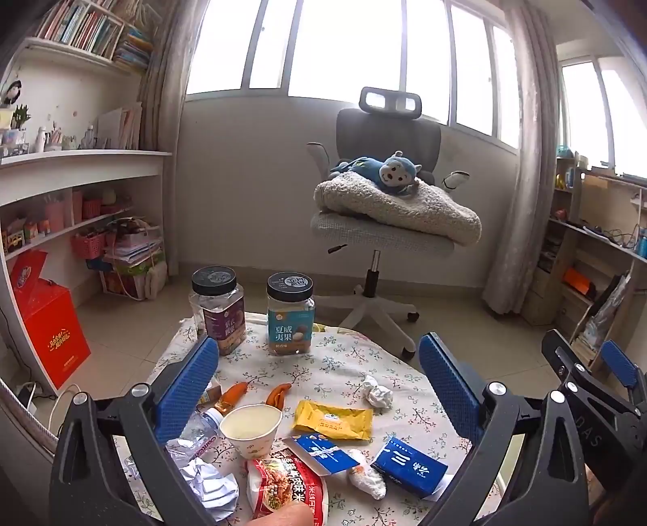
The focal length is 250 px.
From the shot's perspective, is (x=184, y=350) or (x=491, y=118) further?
(x=491, y=118)

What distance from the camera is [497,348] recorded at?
38.35 inches

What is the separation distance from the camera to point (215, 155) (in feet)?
3.860

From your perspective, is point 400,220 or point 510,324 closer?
point 400,220

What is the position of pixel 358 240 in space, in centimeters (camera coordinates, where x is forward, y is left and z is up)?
(72.0, -11.7, 8.1)

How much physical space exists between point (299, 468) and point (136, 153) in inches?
45.35

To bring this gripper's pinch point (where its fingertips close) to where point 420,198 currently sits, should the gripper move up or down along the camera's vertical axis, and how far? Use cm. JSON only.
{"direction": "up", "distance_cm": 24.8}

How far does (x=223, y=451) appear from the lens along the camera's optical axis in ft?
0.908

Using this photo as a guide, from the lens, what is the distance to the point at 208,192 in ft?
4.085

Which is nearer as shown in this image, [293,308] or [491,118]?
[293,308]

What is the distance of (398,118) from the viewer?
1.025m

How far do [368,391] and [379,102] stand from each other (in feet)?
4.034

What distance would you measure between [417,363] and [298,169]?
1.085 m

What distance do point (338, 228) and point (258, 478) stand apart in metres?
0.642

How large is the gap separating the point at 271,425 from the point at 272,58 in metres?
1.577

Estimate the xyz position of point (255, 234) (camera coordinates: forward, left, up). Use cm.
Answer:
(135.1, 35.2, 18.8)

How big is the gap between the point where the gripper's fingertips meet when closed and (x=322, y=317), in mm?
1046

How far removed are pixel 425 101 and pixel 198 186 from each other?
1.401 m

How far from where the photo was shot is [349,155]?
3.447ft

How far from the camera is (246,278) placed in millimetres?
1428

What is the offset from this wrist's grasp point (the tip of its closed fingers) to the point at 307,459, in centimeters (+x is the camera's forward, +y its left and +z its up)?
(12.1, 1.5, -21.2)

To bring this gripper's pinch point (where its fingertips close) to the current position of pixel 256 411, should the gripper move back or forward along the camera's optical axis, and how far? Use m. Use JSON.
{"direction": "forward", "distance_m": 0.160}

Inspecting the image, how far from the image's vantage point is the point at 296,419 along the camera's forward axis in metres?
0.345

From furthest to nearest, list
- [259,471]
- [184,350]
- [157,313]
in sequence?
1. [157,313]
2. [184,350]
3. [259,471]

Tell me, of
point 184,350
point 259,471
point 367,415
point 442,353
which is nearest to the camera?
point 442,353

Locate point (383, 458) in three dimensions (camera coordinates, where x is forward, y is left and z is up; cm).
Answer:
(26.0, -8.9, -26.2)

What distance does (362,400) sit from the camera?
415 mm
